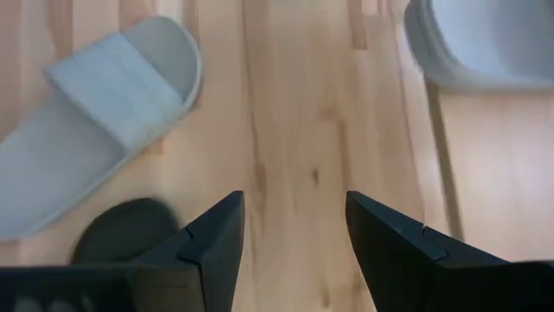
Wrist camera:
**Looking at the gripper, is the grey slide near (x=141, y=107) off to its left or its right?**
Aligning the TCP with the grey slide near (x=141, y=107) requires a shift to the left.

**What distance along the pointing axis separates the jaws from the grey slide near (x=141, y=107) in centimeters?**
The approach depth from the fingertips to the grey slide near (x=141, y=107) is about 18.6 cm.

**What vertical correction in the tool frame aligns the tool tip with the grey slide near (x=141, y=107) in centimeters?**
In the gripper's frame, the grey slide near (x=141, y=107)'s up/down displacement from the approach line is 0.2 cm up.

